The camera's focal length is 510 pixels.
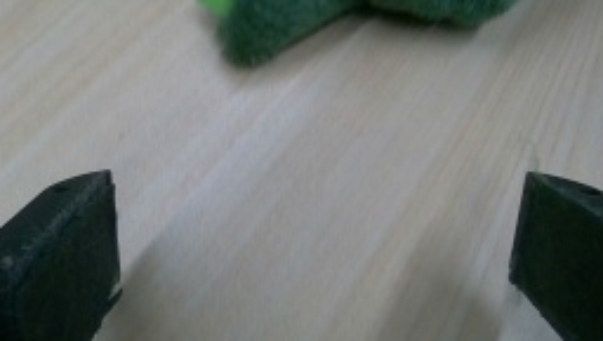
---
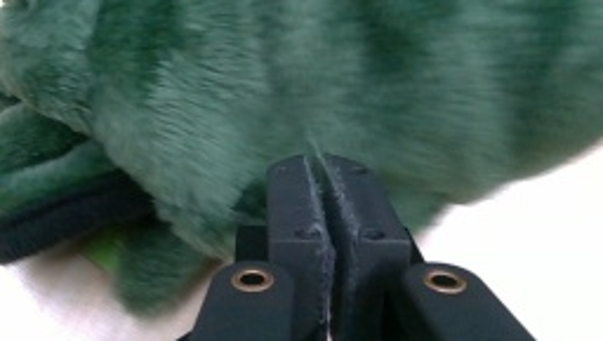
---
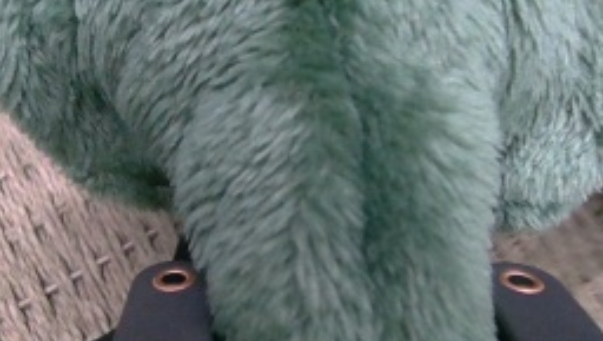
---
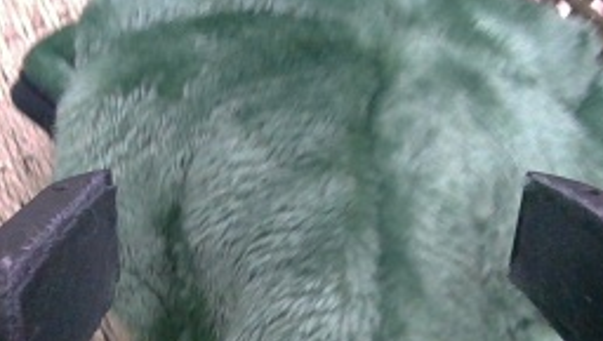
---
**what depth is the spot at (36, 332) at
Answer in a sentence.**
The spot at (36, 332) appears at a camera distance of 0.065 m.

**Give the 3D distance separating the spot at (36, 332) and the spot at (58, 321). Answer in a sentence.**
As the crow flies, the spot at (36, 332) to the spot at (58, 321) is 0.006 m.

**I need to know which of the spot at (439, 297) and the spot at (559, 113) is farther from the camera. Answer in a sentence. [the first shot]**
Of the spot at (439, 297) and the spot at (559, 113), the one with the larger depth is the spot at (559, 113).

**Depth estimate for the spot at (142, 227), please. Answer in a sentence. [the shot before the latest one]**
Relative to the camera, the spot at (142, 227) sits at a depth of 0.193 m.

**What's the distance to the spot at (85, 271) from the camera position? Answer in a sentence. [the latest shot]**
Looking through the camera, the spot at (85, 271) is about 0.080 m away.

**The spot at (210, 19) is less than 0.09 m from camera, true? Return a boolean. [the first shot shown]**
false

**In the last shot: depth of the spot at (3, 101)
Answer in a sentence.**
Along the camera's viewing axis, the spot at (3, 101) is 0.179 m out.

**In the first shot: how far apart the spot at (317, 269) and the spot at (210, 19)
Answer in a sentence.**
A straight line from the spot at (317, 269) to the spot at (210, 19) would be 0.074 m long.

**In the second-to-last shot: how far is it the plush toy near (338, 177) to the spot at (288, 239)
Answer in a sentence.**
The 3D distance between the plush toy near (338, 177) and the spot at (288, 239) comes to 0.010 m.

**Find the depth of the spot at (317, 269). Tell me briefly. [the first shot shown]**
The depth of the spot at (317, 269) is 0.112 m.

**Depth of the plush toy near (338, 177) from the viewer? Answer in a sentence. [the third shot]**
Along the camera's viewing axis, the plush toy near (338, 177) is 0.063 m out.

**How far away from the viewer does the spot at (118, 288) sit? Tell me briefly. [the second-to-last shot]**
The scene depth at the spot at (118, 288) is 0.187 m.

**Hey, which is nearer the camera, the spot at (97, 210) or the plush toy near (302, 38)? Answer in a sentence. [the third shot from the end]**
Weighing the spot at (97, 210) against the plush toy near (302, 38) for camera distance, the nearer is the plush toy near (302, 38).

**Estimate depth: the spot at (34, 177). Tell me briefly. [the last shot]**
The scene depth at the spot at (34, 177) is 0.170 m.

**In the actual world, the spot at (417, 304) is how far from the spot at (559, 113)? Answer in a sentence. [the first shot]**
The estimated distance from the spot at (559, 113) to the spot at (417, 304) is 0.065 m.

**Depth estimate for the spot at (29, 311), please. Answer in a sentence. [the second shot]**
Relative to the camera, the spot at (29, 311) sits at a depth of 0.126 m.

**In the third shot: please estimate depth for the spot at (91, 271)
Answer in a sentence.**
Looking through the camera, the spot at (91, 271) is about 0.188 m away.

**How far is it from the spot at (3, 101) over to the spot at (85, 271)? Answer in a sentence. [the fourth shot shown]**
Taking depth into account, the spot at (3, 101) and the spot at (85, 271) are 0.129 m apart.

